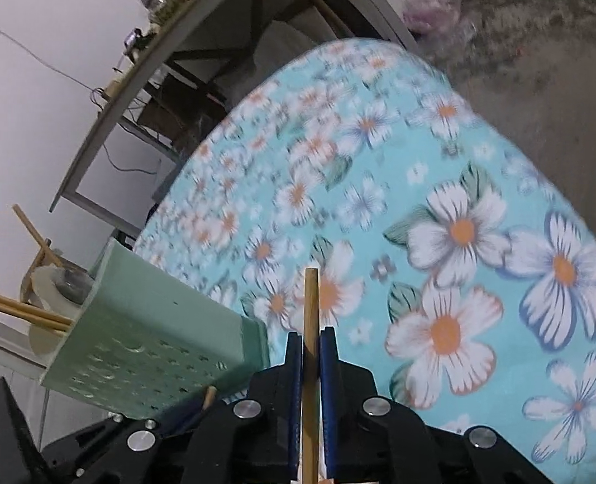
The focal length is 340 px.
Relative to the camera, the holder at pixel (156, 331) sits at a depth of 0.203 m.
The floral cloth at pixel (508, 281) and the holder at pixel (156, 331) are 0.210 m apart.
Looking through the camera, the floral cloth at pixel (508, 281) is about 0.154 m away.
Seen from the camera, the spot at (251, 295) lies at a depth of 0.305 m.
Between the spot at (143, 40) and the spot at (109, 7), the object deeper in the scene is the spot at (109, 7).
Depth comparison of the spot at (141, 435) and the spot at (218, 319): the farther is the spot at (218, 319).
